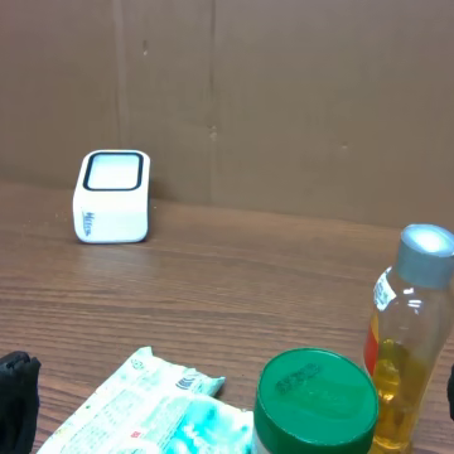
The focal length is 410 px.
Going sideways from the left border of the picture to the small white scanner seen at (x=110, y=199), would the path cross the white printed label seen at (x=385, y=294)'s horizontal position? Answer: No.
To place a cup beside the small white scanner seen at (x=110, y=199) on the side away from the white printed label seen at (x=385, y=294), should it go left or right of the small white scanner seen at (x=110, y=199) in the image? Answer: Left.
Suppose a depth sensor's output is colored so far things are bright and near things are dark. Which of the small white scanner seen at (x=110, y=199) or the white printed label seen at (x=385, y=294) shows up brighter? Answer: The small white scanner.
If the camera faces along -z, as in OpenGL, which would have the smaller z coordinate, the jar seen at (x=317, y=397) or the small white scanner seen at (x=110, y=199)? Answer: The small white scanner.
